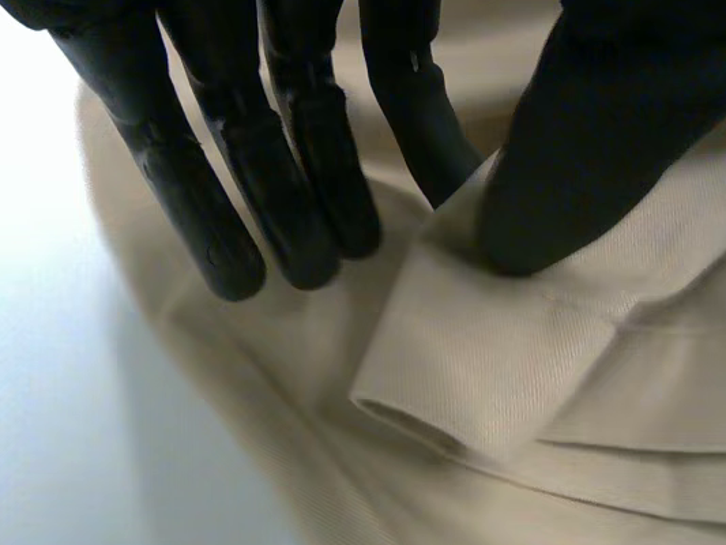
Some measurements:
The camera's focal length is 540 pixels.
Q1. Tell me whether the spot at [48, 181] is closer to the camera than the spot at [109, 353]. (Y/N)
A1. N

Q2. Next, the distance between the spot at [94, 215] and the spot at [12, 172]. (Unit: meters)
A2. 0.069

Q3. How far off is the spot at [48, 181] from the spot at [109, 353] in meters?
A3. 0.145

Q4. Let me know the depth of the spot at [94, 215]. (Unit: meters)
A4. 0.368

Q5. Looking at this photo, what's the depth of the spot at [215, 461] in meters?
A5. 0.292

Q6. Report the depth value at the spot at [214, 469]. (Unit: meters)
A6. 0.290

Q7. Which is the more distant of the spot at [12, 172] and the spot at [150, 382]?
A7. spot at [12, 172]

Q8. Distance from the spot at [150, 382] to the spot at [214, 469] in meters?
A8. 0.065

